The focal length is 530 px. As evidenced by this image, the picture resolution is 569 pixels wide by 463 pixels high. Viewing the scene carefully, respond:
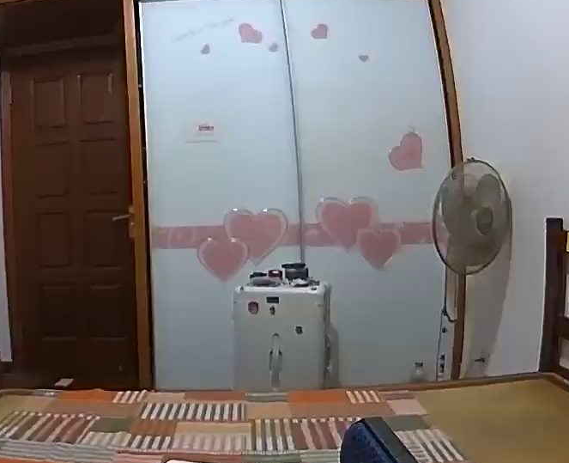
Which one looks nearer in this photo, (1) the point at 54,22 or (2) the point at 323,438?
(2) the point at 323,438

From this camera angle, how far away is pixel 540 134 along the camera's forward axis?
1.781 m

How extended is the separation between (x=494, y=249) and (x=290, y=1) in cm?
143.8

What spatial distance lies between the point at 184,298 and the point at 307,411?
1114mm

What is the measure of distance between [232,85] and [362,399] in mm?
1523

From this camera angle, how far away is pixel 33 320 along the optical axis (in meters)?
2.815

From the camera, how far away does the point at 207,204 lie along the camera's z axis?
2371mm

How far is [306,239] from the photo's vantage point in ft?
7.916

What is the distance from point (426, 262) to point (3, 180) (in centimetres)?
237.7

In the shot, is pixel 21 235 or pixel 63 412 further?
pixel 21 235

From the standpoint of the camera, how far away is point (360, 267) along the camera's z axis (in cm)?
243.6

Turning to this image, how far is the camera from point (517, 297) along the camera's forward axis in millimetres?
2003

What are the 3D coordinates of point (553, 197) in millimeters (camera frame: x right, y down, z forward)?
(984, -134, 1733)

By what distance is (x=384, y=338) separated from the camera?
2.443 m

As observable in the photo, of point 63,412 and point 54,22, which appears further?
point 54,22

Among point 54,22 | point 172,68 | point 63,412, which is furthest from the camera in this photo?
point 54,22

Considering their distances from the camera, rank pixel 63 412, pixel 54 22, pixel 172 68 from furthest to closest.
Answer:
1. pixel 54 22
2. pixel 172 68
3. pixel 63 412

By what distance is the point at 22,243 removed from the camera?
9.237ft

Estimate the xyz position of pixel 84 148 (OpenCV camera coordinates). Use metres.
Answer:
(-1.122, -0.492, 2.862)

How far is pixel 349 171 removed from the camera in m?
2.434

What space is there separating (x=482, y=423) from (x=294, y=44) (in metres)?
1.821

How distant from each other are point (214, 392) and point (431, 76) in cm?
182.1

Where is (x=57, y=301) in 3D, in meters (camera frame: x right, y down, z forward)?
(-1.298, 0.403, 2.832)
